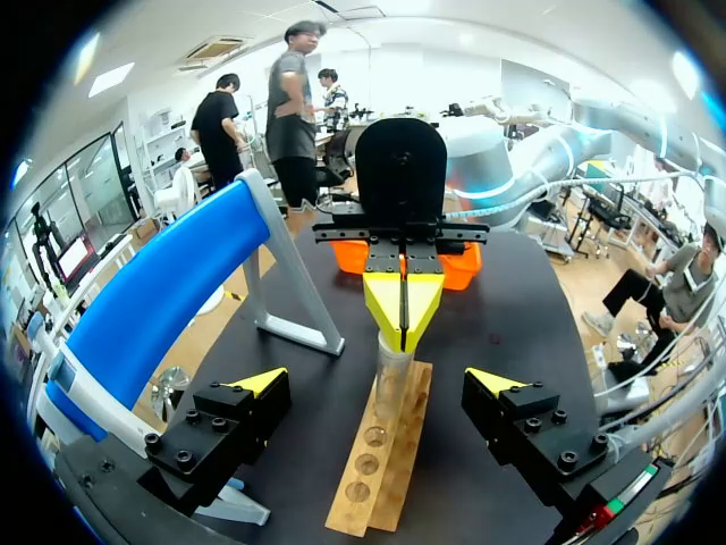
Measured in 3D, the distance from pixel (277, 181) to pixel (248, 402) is 280.2 cm.
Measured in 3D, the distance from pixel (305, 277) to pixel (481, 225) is 20.7 cm.
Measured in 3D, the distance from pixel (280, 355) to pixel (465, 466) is 31.9 cm.
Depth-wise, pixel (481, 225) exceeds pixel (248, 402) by 11.1 cm.
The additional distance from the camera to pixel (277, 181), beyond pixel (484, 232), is 219.8 cm.
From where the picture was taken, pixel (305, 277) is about 28.7 cm away.
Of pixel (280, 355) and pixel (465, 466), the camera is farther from pixel (280, 355).
